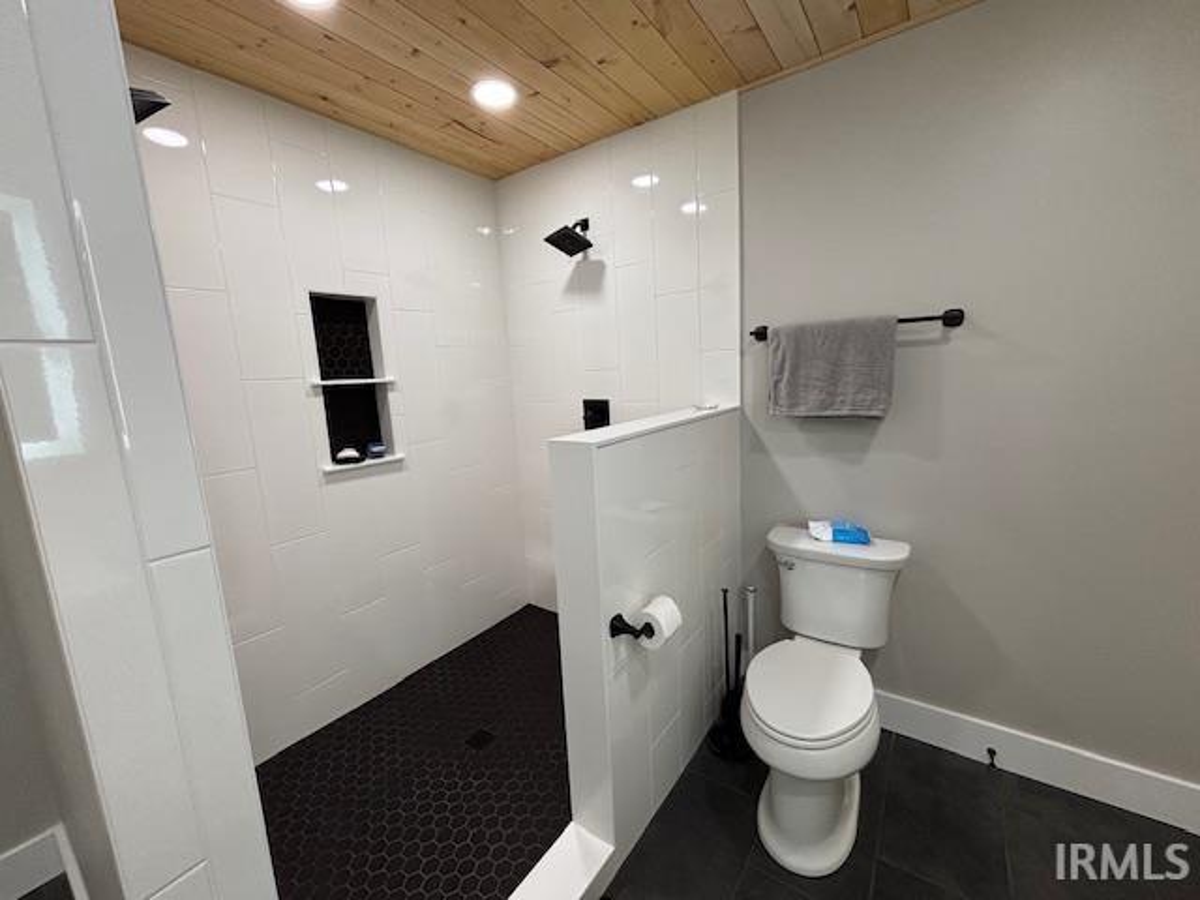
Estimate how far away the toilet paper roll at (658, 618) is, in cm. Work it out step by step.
Edge pixels: (637, 641), (676, 602)
Actual size: about 14.8 cm
Apparent size = sqrt((676 - 637)^2 + (641 - 602)^2) = 55 px
Focal length: about 500 px
Distance = focal length * actual size / apparent size = 500 * 14.8 / 55 = 134.5 cm
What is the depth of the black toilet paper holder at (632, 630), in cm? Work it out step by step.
Edge pixels: (608, 625), (654, 628)
Actual size: about 12.1 cm
Apparent size = sqrt((654 - 608)^2 + (628 - 625)^2) = 46 px
Distance = focal length * actual size / apparent size = 500 * 12.1 / 46 = 131.5 cm
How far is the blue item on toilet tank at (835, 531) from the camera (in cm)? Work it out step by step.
Edge pixels: (807, 529), (871, 535)
Actual size: about 22.4 cm
Apparent size = sqrt((871 - 807)^2 + (535 - 529)^2) = 64 px
Distance = focal length * actual size / apparent size = 500 * 22.4 / 64 = 175.0 cm
